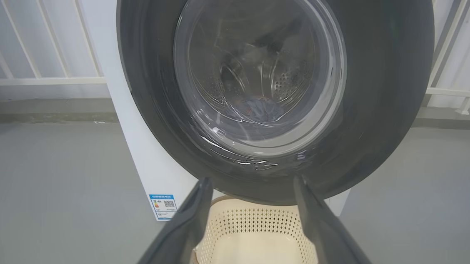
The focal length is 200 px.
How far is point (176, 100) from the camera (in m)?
0.413
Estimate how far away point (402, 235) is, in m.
0.608
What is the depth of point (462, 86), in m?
1.202
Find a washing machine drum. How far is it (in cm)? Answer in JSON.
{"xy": [278, 83], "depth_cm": 45.2}
